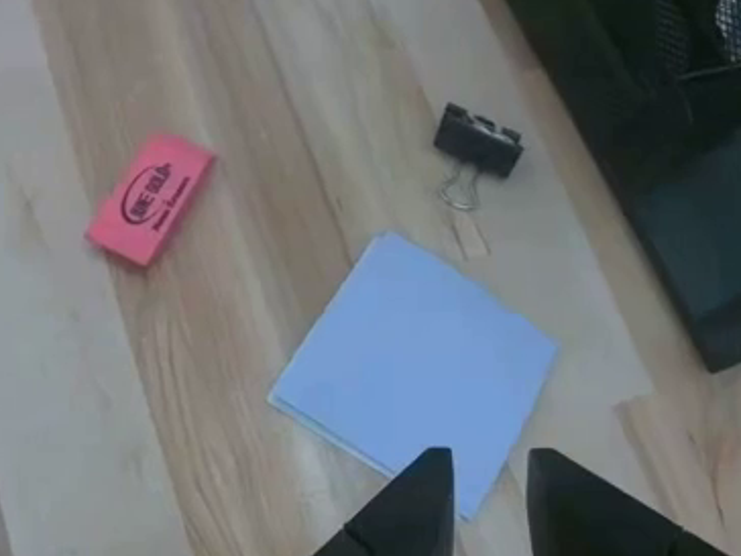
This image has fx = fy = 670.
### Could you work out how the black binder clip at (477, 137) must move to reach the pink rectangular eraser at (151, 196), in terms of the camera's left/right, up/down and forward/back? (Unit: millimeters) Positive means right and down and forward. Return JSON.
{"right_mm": -107, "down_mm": 32, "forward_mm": -39}

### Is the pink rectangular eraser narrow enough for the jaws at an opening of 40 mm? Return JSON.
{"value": true}

